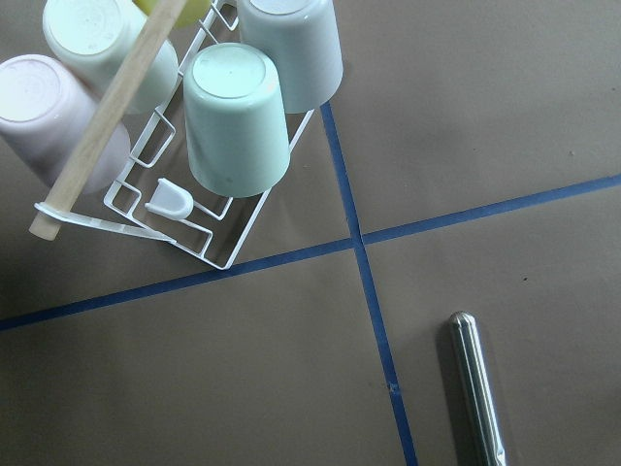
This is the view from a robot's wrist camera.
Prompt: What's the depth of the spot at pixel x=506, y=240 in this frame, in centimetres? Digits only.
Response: 40.2

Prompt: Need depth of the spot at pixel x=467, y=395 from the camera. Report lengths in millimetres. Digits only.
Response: 381

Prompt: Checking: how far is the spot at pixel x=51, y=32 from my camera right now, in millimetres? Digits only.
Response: 276

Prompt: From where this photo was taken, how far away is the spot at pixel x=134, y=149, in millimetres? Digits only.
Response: 420

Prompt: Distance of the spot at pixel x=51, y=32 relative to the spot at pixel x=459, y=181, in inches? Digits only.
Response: 13.0

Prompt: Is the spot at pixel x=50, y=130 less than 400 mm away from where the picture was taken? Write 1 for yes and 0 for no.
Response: 1

